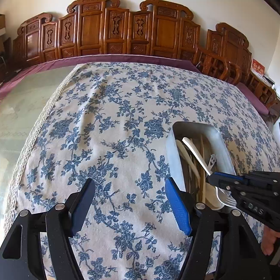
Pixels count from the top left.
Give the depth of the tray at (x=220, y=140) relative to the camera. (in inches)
10.3 in
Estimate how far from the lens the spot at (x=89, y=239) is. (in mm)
156 mm
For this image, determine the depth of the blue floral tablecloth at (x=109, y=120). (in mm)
321 mm
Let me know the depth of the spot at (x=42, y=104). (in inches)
13.6 in
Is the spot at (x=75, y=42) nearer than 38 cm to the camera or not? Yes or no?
No
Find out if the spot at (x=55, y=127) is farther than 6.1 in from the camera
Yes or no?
Yes
